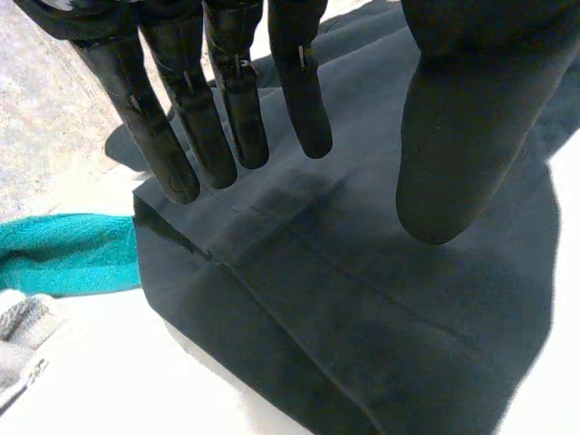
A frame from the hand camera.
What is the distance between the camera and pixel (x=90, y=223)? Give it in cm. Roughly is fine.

30 cm

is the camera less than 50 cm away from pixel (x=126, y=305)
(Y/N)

Y

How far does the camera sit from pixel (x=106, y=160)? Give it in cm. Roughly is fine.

61 cm

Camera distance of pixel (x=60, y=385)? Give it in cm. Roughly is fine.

20 cm

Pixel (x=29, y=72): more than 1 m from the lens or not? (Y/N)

N

